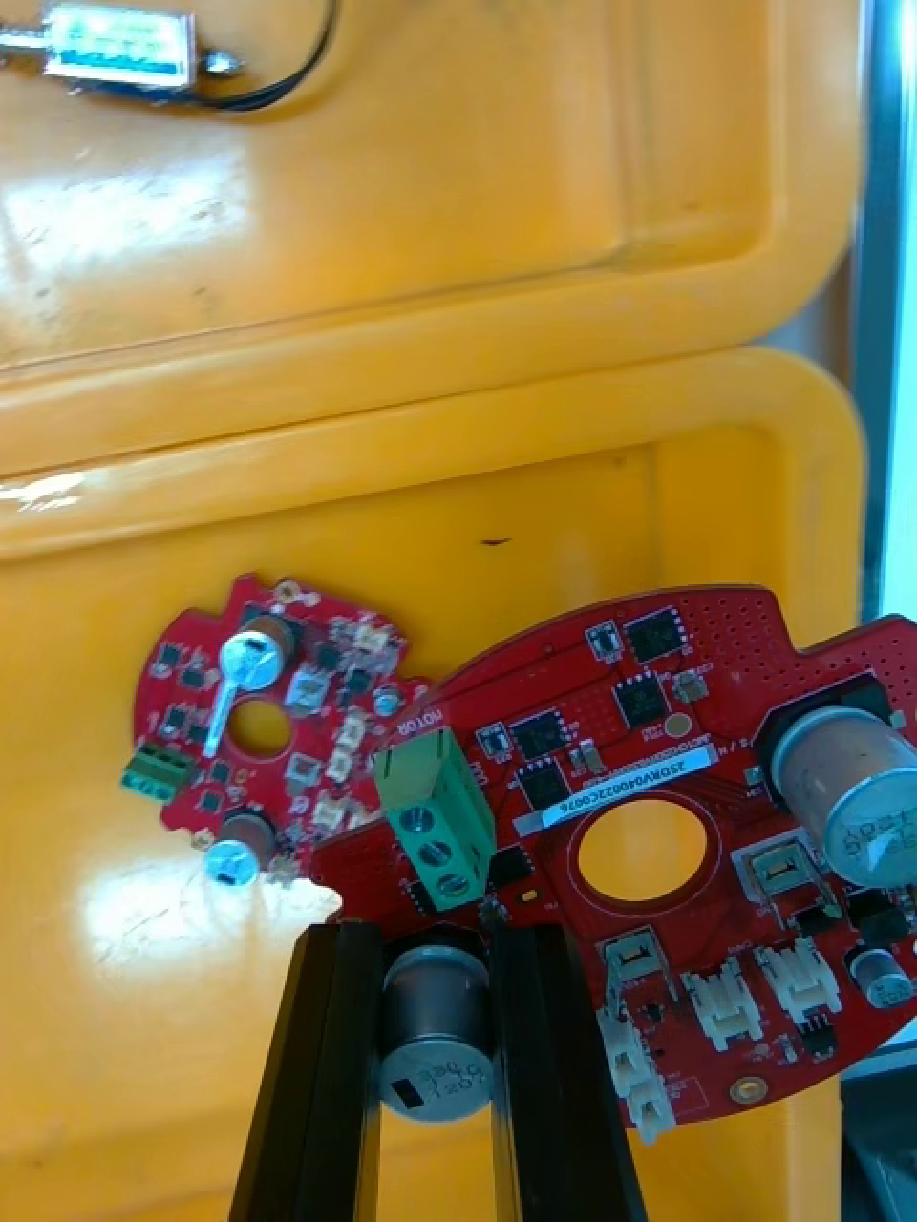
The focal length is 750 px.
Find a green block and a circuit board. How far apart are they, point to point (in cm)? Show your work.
Green block: at (161, 774), depth: about 21.1 cm
Circuit board: at (339, 690), depth: about 21.2 cm
Difference across the image: about 5.5 cm
Depth difference = 21.2 - 21.1 = 0.1 cm
Distance = sqrt(difference across the image^2 + depth difference^2) = sqrt(5.5^2 + 0.1^2) = 5.5 cm
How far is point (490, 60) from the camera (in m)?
0.176
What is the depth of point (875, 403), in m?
0.210
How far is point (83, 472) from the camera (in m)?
0.135
